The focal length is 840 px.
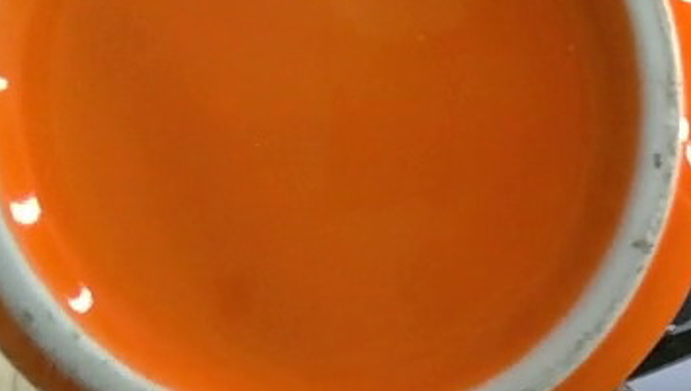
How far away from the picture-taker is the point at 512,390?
0.07 metres

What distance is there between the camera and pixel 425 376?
7.8 centimetres

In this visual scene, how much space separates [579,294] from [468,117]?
2.0cm

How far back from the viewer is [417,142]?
0.262 feet

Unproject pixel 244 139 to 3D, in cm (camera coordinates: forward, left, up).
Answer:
(8.3, 0.9, 0.5)

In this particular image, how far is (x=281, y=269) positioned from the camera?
8.2 centimetres

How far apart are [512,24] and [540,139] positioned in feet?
0.04

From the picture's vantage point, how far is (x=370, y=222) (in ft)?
0.27

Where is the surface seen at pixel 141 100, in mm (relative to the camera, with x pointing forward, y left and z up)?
(84, 19, 9)

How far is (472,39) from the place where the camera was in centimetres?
7.9

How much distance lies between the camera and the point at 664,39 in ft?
0.23

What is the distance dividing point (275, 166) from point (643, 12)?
0.120 feet

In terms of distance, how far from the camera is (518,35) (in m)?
0.08

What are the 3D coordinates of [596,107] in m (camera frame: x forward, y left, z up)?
(0.076, -0.023, 0.008)

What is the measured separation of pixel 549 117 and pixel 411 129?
1.3cm

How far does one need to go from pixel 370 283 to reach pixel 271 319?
0.01 meters

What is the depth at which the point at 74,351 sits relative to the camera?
0.265 feet
